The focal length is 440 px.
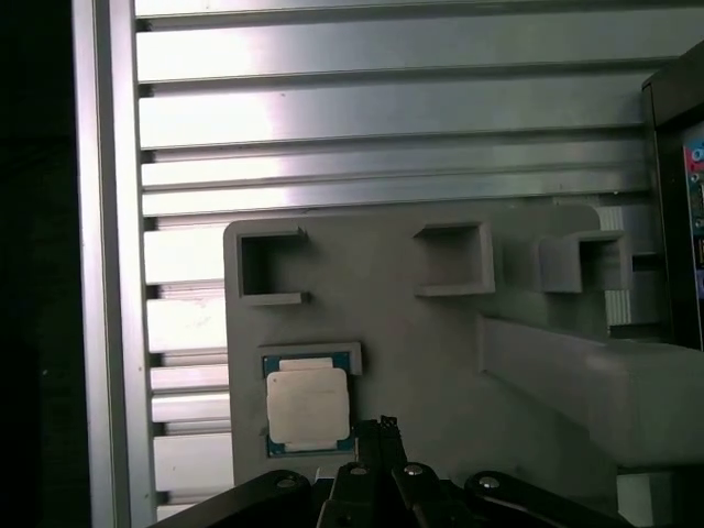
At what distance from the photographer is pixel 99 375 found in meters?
0.252

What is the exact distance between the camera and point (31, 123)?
41.89 inches

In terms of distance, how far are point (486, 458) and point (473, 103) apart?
0.206m

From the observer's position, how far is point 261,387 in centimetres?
24.5

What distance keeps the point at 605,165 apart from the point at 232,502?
10.58 inches

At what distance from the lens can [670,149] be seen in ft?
0.791

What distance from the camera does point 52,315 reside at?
3.541 ft

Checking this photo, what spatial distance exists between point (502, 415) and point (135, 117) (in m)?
0.276

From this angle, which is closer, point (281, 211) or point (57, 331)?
point (281, 211)

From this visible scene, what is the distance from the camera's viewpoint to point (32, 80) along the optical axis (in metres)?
1.061

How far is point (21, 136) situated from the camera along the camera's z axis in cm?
106.5

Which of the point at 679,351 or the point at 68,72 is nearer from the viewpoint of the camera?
the point at 679,351

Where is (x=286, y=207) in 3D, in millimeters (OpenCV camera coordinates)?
(-37, -36, 256)

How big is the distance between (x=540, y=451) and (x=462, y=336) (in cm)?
8.0

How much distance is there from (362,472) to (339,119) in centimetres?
20.5

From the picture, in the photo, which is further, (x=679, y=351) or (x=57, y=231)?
(x=57, y=231)

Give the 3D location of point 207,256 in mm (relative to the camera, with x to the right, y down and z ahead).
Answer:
(-83, -7, 255)

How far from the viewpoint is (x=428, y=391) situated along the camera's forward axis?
9.74 inches

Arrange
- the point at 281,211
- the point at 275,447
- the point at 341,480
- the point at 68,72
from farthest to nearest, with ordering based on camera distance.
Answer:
the point at 68,72 → the point at 281,211 → the point at 275,447 → the point at 341,480

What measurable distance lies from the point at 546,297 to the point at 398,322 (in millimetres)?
86

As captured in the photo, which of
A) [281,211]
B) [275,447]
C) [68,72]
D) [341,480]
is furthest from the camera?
[68,72]

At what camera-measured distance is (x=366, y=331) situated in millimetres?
248

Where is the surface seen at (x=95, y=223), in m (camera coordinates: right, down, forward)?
(-0.149, -0.026, 0.254)
